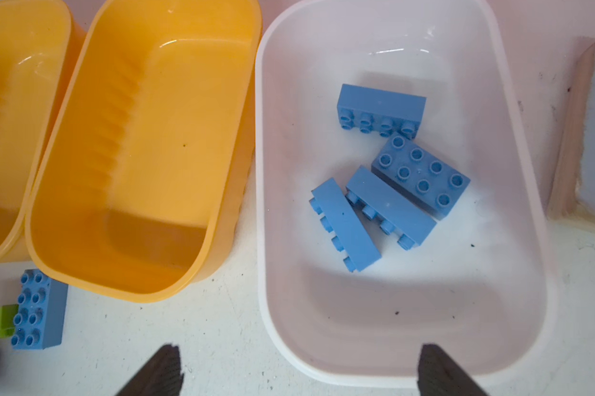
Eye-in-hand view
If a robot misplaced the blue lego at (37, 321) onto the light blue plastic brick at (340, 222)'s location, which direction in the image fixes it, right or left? left
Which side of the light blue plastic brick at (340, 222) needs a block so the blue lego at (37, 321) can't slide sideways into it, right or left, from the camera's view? left
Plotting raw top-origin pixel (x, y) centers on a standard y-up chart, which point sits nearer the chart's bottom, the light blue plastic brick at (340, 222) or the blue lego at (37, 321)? the light blue plastic brick
